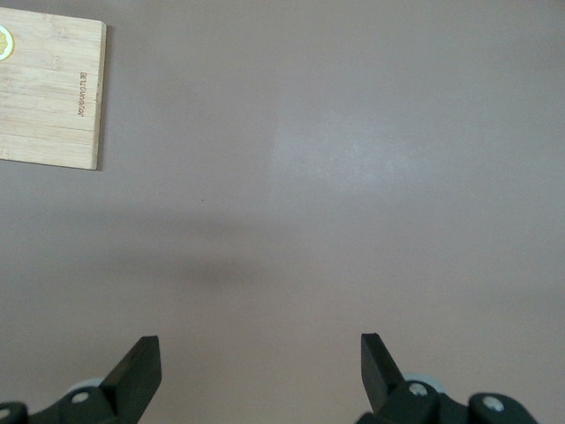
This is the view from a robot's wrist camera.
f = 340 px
Question: How far does the camera sit from the surface at (327, 226)? Use a full sentence.
Answer: From the viewpoint of this photo, the surface at (327, 226) is 590 mm away.

Question: I need to know: is the surface at (480, 283) over 900 mm from the camera?
Answer: no

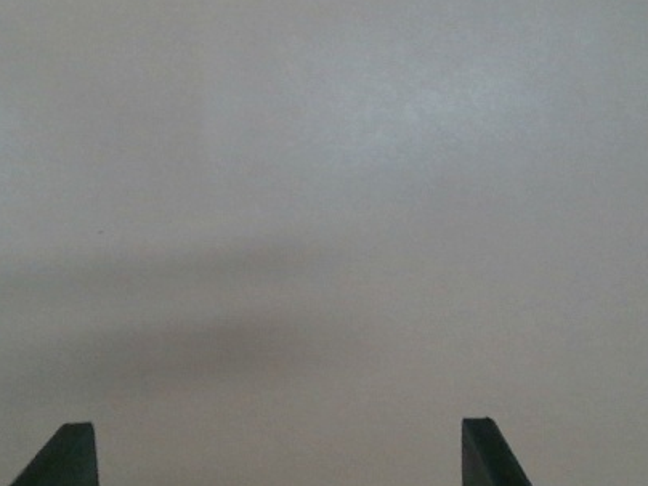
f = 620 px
Question: How far does the camera sit from the surface at (12, 74)? Use a full sentence.
Answer: From the viewpoint of this photo, the surface at (12, 74) is 592 mm away.

Question: I need to know: is the surface at (425, 28) over 400 mm from the camera?
Answer: yes

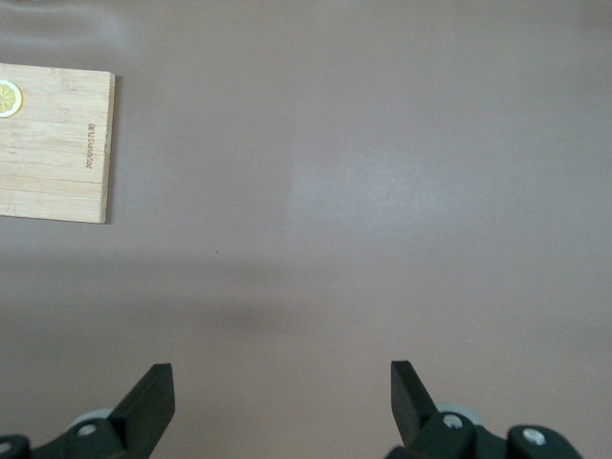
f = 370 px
Question: How far does the camera sit from the surface at (497, 152)? Use a full sentence.
Answer: From the viewpoint of this photo, the surface at (497, 152) is 577 mm away.

Question: I need to know: is the surface at (19, 147) over 200 mm from the camera?
Answer: yes

